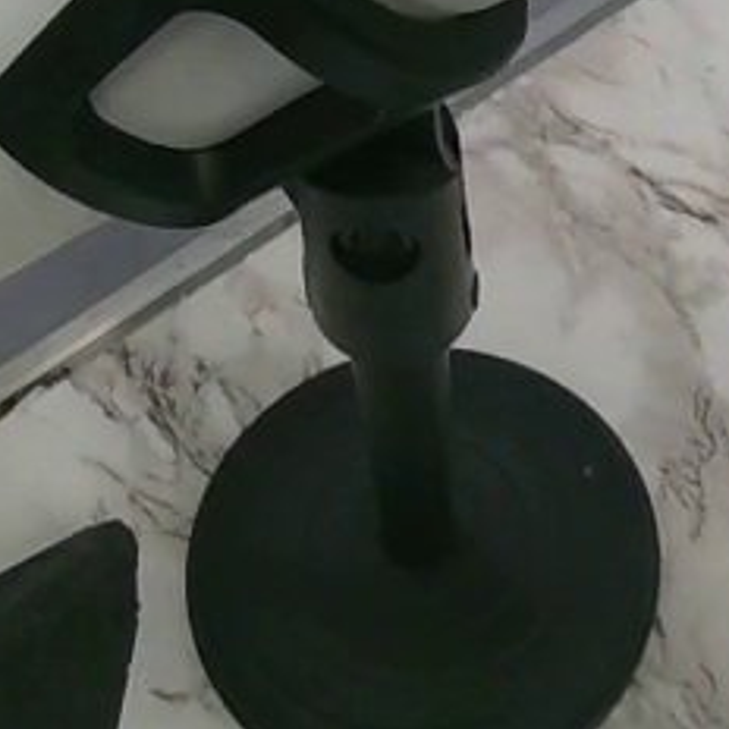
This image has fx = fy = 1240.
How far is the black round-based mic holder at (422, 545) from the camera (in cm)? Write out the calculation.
True size ≈ 10.3 cm
Edges: (189, 600), (571, 394)
Apparent size = √((571 - 189)² + (600 - 394)²) = 434 px
Depth = focal length · true size / apparent size = 1240 · 10.3 / 434 = 29.4 cm
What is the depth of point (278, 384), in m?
0.325
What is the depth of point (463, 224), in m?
0.169
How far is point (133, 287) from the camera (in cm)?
34.0
